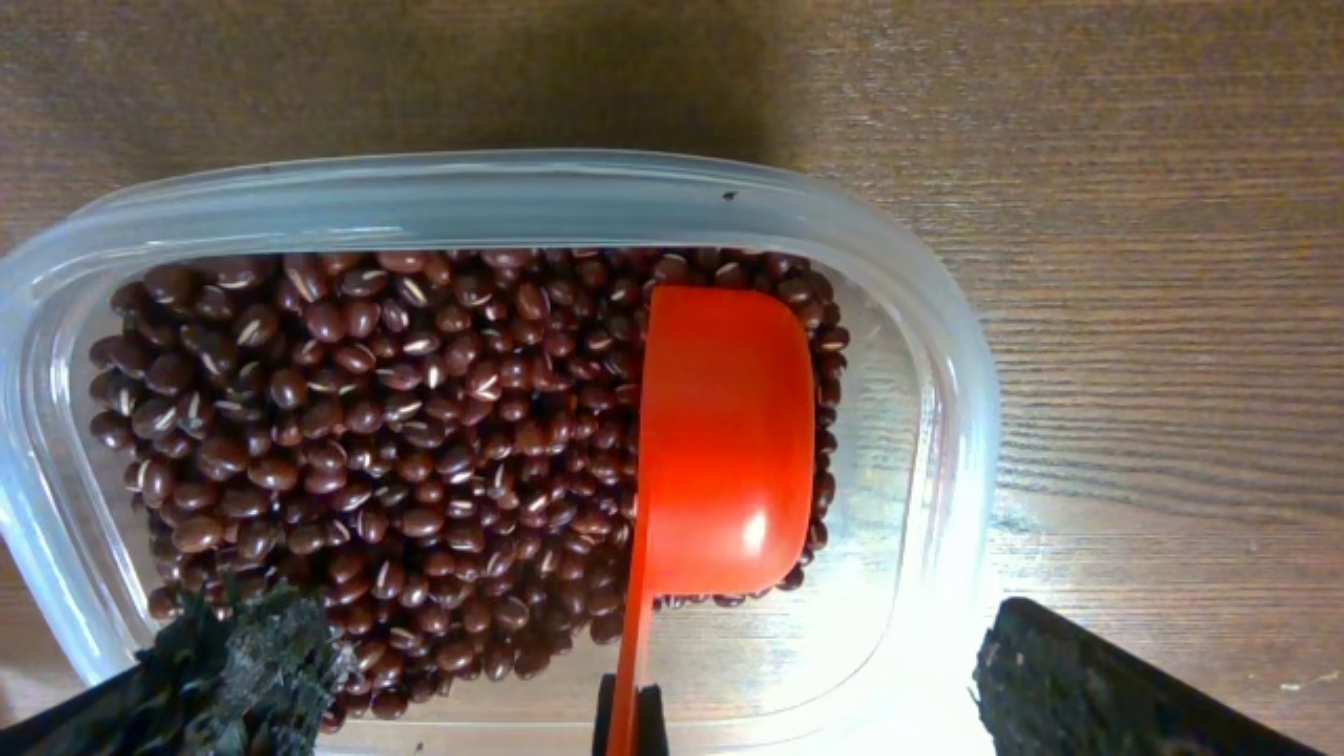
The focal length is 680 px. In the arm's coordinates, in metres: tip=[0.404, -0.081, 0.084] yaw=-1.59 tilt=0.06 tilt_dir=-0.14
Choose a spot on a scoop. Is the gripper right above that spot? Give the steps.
Scoop: pixel (725, 400)
Spot straight below the gripper: (665, 542)
Gap right in the picture ~ 0.010 m
Gap up in the picture ~ 0.023 m
Picture right, in the arm's axes = (cos(yaw), sin(yaw)) = (cos(-1.59), sin(-1.59)) = (-0.019, -1.000)
Picture up, in the arm's axes = (-sin(yaw), cos(yaw)) = (1.000, -0.019)
Move = gap right * picture right + gap up * picture up = 0.010 * (-0.019, -1.000) + 0.023 * (1.000, -0.019) = (0.023, -0.010) m
New position = tip + move = (0.404, -0.081) + (0.023, -0.010) = (0.427, -0.091) m
Distance to move = sqrt(0.023**2 + (-0.010)**2) = 0.025 m
Lined up (within 0.02 m)? 0.025 >= 0.02, so no
